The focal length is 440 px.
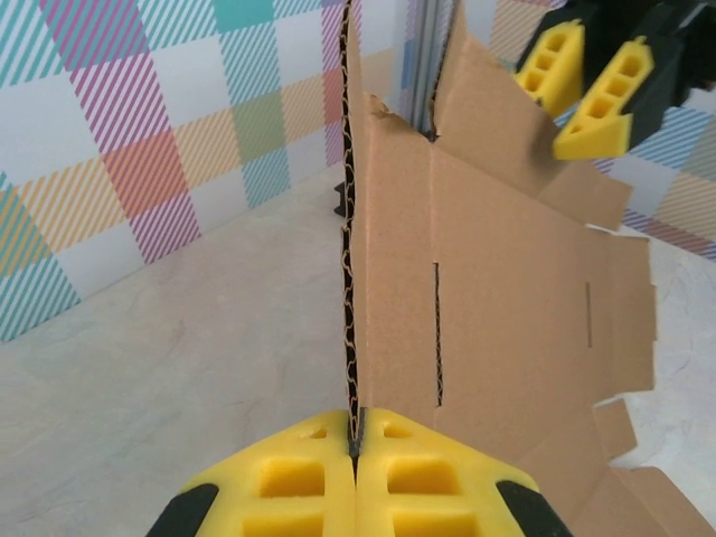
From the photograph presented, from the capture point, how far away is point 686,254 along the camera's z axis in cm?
62.8

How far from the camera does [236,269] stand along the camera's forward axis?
587mm

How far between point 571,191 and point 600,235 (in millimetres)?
109

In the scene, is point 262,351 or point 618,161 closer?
point 262,351

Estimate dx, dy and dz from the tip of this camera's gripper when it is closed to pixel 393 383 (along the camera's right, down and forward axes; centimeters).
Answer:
(1.3, 0.4, 5.7)

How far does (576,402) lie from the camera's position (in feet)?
1.06

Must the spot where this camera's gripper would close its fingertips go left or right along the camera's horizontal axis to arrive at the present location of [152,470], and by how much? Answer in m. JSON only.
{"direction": "left", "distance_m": 0.181}

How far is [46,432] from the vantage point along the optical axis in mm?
416

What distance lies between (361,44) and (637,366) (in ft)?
1.97

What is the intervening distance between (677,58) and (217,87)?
484mm

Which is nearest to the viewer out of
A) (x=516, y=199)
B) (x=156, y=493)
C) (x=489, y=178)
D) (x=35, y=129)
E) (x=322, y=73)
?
(x=489, y=178)

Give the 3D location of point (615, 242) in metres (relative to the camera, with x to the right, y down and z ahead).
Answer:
(0.255, -0.027, 0.421)

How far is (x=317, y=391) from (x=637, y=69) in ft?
1.23

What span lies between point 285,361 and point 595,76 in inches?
14.95

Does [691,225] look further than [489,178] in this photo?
Yes

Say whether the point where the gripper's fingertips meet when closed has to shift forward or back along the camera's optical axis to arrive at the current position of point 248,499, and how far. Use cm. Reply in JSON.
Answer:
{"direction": "back", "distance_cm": 3.3}

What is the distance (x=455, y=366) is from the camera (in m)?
0.19

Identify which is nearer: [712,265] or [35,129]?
[35,129]

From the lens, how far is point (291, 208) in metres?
0.69

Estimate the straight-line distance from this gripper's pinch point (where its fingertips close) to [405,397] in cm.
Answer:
6.7

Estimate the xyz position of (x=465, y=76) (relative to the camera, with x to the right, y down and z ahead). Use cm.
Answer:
(4.8, -8.2, 18.5)

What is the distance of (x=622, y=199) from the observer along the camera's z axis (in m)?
0.41

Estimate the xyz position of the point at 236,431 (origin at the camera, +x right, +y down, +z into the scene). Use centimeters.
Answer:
(-11.1, 15.6, 42.2)

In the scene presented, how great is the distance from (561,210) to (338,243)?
357 millimetres

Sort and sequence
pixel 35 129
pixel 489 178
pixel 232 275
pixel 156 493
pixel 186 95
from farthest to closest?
pixel 232 275 → pixel 186 95 → pixel 35 129 → pixel 156 493 → pixel 489 178

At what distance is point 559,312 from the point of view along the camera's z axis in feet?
1.00

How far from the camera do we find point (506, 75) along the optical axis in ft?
0.67
